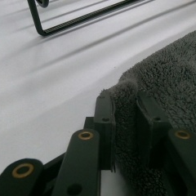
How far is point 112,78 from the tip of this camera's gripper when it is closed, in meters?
0.026

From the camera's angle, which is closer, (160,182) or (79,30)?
(160,182)

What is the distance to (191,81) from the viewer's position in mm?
96

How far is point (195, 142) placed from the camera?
0.060 meters

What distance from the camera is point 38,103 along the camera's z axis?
11.6 cm

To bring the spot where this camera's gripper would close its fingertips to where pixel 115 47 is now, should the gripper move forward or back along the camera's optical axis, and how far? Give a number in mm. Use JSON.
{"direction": "forward", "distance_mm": 33}

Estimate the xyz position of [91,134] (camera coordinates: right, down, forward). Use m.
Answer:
(-0.002, 0.014, 0.068)

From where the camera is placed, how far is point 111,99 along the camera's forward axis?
91 mm

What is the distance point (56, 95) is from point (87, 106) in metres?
0.022

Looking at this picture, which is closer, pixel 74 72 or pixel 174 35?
pixel 74 72

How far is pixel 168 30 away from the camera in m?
0.159

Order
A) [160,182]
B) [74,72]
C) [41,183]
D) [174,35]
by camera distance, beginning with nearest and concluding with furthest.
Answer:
[41,183]
[160,182]
[74,72]
[174,35]

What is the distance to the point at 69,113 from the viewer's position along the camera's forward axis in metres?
0.116

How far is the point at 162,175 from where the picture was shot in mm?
77

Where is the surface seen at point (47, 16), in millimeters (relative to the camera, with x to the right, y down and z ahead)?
(-42, -68, 149)

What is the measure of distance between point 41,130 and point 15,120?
17 mm

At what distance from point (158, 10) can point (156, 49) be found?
5.0 cm

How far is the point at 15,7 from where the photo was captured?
14.9cm

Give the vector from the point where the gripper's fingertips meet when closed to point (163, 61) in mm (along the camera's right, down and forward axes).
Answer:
(22, -23, -11)

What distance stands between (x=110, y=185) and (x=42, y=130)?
5.1cm

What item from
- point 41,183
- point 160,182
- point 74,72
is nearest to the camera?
point 41,183

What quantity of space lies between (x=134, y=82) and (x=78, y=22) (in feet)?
0.283

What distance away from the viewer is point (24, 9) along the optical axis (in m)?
0.149

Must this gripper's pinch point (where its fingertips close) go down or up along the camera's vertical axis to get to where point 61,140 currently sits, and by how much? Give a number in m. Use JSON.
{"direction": "down", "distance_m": 0.024}

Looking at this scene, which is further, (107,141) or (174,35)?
(174,35)

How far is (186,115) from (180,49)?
0.042 metres

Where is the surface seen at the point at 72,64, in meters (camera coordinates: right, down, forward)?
(-0.019, -0.025, 0.132)
